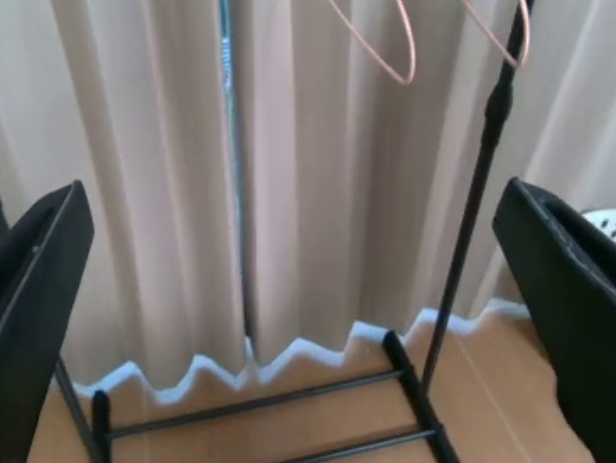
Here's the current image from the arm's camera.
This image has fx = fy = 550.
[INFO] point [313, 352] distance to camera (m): 1.5
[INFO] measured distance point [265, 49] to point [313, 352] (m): 0.9
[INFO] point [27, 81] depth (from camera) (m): 0.8
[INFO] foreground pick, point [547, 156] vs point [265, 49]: point [265, 49]
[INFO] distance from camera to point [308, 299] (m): 1.4
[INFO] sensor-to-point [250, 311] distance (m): 1.3
